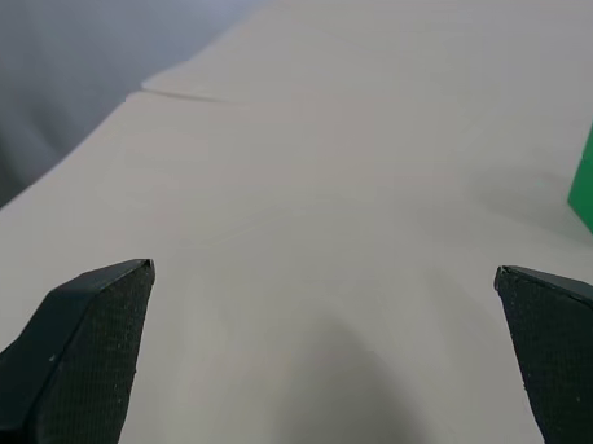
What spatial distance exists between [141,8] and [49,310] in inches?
32.86

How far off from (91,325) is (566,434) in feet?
0.24

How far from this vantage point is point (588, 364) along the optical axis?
2.84 inches

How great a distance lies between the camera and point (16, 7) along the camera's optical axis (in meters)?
0.83

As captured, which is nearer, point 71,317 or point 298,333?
point 71,317

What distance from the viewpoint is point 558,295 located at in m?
0.08

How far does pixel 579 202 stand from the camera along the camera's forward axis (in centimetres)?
20.8

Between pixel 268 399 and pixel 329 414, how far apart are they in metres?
0.02

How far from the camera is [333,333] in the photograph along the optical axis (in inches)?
6.21

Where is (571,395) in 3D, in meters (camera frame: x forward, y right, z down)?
(0.076, 0.042, 0.027)

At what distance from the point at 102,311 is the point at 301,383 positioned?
0.08 metres

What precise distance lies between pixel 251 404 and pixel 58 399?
0.08 m

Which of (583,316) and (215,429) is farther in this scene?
(215,429)

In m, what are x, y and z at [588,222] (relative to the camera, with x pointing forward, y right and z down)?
(0.201, 0.115, 0.000)

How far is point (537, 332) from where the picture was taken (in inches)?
3.43

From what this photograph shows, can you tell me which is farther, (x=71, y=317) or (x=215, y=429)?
(x=215, y=429)

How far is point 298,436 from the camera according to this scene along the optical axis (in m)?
0.13

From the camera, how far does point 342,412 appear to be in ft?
0.44

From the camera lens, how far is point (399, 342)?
5.98 inches

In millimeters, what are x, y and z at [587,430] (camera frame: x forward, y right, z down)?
(72, 42, 30)

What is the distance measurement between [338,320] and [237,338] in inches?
1.28
